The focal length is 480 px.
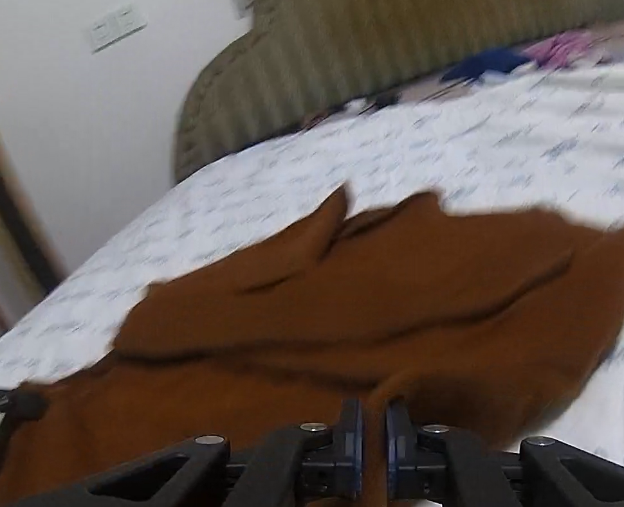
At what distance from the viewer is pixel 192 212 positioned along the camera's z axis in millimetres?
737

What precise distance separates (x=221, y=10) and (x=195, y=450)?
1.50 m

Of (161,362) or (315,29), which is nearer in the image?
(161,362)

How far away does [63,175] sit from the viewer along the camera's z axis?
130.3cm

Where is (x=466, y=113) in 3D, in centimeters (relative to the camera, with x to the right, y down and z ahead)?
(22.7, -21.6, 67.9)

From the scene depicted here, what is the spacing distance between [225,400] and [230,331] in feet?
0.24

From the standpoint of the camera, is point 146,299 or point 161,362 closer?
point 161,362

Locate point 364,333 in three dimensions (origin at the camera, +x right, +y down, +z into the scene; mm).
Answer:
(34, 52, 307)

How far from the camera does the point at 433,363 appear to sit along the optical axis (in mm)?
259

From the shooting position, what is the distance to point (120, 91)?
51.20 inches

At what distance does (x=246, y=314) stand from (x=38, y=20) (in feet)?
4.38

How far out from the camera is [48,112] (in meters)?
1.24

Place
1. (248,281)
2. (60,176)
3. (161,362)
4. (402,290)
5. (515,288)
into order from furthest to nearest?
(60,176), (248,281), (161,362), (402,290), (515,288)

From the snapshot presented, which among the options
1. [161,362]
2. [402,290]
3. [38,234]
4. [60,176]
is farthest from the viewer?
[60,176]

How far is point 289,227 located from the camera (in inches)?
20.22

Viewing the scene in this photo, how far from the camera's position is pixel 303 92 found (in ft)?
4.70

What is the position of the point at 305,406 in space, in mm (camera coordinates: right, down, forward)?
(-5, 90, 274)

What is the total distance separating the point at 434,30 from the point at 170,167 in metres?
0.99

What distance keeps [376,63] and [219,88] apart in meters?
0.51

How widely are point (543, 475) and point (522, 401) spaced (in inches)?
4.87

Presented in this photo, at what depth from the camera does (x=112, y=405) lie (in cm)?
35.1

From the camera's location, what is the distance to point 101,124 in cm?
130.7

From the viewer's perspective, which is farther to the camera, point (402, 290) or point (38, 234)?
point (38, 234)
